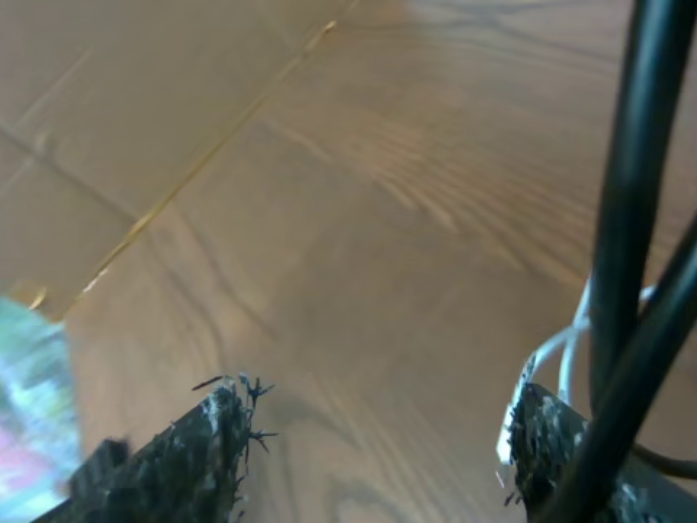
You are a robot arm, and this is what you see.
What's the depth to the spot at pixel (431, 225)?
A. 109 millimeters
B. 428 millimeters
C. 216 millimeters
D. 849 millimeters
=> B. 428 millimeters
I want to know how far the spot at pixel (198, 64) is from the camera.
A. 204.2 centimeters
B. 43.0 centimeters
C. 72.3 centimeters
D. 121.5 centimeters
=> C. 72.3 centimeters
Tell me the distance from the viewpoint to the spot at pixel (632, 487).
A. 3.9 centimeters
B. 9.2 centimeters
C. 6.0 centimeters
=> C. 6.0 centimeters
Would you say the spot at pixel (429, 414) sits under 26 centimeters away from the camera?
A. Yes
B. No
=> B. No
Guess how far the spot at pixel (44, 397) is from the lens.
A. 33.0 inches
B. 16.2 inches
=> A. 33.0 inches
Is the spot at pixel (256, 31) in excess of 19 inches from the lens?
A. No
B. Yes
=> B. Yes
